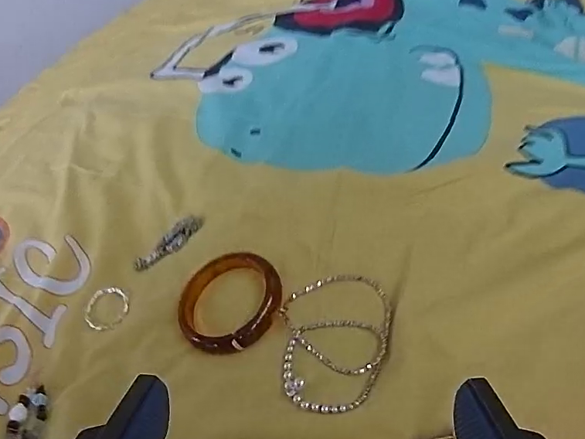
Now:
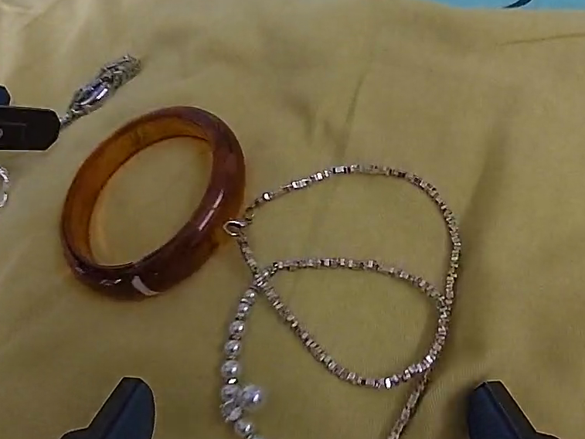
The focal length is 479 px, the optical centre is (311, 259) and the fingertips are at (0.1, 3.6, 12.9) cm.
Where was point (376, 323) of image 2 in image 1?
[354, 348]
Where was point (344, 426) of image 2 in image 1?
[342, 392]
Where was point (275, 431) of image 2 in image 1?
[311, 398]
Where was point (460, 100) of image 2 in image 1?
[388, 233]
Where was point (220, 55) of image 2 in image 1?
[253, 216]
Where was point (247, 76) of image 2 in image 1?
[271, 229]
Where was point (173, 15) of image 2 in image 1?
[217, 188]
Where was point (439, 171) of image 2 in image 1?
[378, 274]
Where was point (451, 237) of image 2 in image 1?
[385, 306]
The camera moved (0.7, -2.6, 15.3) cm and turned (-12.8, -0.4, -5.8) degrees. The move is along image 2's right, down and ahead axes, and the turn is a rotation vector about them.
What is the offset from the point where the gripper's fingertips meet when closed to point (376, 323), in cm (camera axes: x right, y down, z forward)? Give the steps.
Same point in image 1: (354, 348)
Lens distortion: small
Without the rotation = (354, 348) rotated by (12.8, 0.4, 5.8) degrees = (353, 244)
Parallax in y = 244 − 323 = -79 px
Pixels from centre = 244 − 259 = -15 px
Depth = (focal length × move down − pixels from centre × move ahead) ÷ parallax = (479 × (-2.6) − (-15) × 15.3) ÷ (-79) = (-1245.4 − (-229.5)) ÷ (-79) = -1015.9 ÷ (-79) = 12.9 cm
Right of the camera = (x − centre x) × depth ÷ focal length = (376 − 311) × 12.9 ÷ 479 = 1.8 cm
Down from the camera = (y − centre y) × depth ÷ focal length = (323 − 259) × 12.9 ÷ 479 = 1.7 cm
Offset = (right, down, depth) − fingertips = (1.8, 1.7, 12.9) − (0.1, 3.6, 12.9) = (1.7, -1.9, 0.0) cm
Between the fingers? no
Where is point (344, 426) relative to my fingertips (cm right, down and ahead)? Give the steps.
Same point in image 1: (342, 392)
Lens distortion: small
Without the rotation = (342, 392) rotated by (12.8, 0.4, 5.8) degrees = (336, 284)
Parallax in y = 284 − 426 = -142 px
Pixels from centre = 284 − 259 = 25 px
Depth = (focal length × move down − pixels from centre × move ahead) ÷ parallax = (479 × (-2.6) − 25 × 15.3) ÷ (-142) = (-1245.4 − 382.5) ÷ (-142) = -1627.9 ÷ (-142) = 11.5 cm
Right of the camera ≈ 0.8 cm
Down from the camera ≈ 4.2 cm
Offset = (right, down, depth) − fingertips = (0.8, 4.2, 11.5) − (0.1, 3.6, 12.9) = (0.7, 0.6, -1.4) cm
Between the fingers? yes
